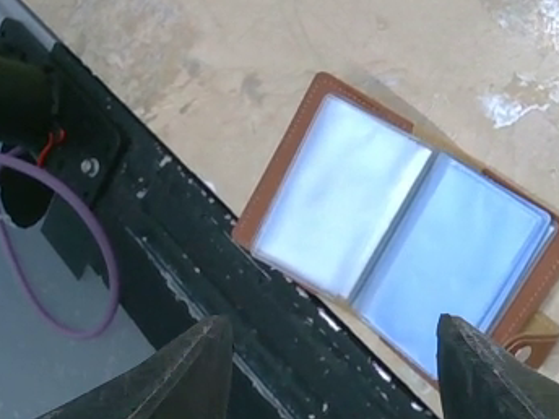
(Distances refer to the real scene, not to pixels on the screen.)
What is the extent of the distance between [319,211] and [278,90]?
0.095 meters

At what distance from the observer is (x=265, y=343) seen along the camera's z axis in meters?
0.378

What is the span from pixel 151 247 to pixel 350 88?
19.3cm

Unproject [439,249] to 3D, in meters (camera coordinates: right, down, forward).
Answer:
(0.077, 0.019, 0.302)

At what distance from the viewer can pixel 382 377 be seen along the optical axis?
12.94 inches

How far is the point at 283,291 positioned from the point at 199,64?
0.535 ft

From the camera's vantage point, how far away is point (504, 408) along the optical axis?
8.6 centimetres

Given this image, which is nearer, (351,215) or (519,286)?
(519,286)

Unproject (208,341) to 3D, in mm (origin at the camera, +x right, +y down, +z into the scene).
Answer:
(-14, 26, 125)

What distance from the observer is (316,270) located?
1.092ft

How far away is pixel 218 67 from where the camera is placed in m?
0.420

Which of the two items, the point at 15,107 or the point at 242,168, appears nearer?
the point at 242,168

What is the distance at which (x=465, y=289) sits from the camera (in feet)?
0.961

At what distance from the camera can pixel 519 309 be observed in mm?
279

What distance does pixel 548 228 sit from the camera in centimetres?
27.3

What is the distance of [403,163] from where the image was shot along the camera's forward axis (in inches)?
12.38

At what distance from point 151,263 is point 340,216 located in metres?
0.167

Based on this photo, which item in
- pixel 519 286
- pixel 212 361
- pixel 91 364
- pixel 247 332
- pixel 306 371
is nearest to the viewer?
pixel 212 361

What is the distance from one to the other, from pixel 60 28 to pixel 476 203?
38.6cm

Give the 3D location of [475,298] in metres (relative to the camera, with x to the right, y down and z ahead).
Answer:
(0.091, 0.041, 0.290)

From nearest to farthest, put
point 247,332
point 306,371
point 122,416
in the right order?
point 122,416 → point 306,371 → point 247,332

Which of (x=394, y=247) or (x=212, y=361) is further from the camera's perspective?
(x=394, y=247)

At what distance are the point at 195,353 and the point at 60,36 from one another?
0.475 meters
